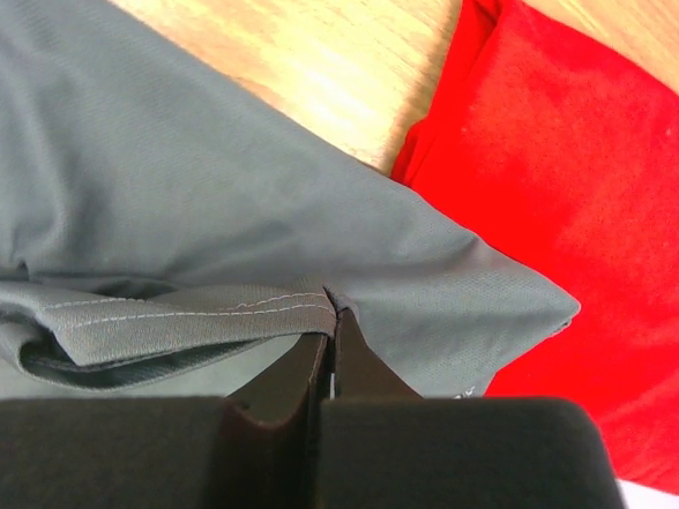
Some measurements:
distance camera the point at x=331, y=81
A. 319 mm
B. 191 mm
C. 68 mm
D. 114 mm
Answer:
B. 191 mm
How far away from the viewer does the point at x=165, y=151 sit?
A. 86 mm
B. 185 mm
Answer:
B. 185 mm
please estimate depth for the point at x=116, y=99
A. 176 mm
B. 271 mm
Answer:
A. 176 mm
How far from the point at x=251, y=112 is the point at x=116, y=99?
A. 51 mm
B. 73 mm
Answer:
A. 51 mm
